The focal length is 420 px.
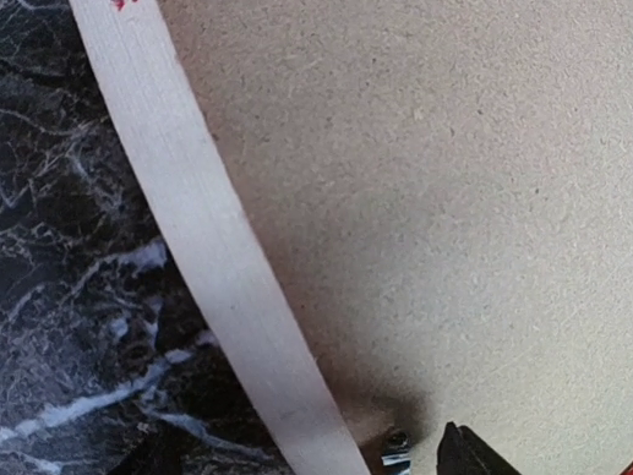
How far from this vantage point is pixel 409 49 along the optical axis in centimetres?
8.7

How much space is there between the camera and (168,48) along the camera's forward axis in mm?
69

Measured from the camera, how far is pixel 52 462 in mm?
89

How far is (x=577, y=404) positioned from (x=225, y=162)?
0.454 feet

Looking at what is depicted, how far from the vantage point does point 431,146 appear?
9.1 cm

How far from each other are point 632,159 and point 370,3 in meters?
0.10

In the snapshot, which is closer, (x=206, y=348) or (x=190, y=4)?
(x=190, y=4)

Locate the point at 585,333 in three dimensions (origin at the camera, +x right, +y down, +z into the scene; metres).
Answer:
(0.087, 0.031, 0.115)

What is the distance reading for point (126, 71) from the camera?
68 mm

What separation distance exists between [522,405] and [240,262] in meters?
0.10

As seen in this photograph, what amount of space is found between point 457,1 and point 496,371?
9.8 cm

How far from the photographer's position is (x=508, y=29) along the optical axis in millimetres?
92

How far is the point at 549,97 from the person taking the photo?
9.7cm

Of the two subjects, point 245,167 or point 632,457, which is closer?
point 245,167

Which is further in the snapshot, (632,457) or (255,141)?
(632,457)

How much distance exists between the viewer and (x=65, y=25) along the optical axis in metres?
0.08

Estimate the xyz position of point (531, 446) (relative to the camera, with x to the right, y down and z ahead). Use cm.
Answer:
(7.4, 7.1, 11.8)

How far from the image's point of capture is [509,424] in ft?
0.37

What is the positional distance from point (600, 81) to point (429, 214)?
0.245 ft

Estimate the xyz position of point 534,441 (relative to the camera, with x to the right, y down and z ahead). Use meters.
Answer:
(0.074, 0.069, 0.118)

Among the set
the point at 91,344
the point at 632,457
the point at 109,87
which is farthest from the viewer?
the point at 632,457

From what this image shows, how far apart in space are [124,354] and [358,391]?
5.8 centimetres

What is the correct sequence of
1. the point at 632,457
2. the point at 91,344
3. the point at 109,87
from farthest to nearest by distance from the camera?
the point at 632,457 > the point at 91,344 > the point at 109,87
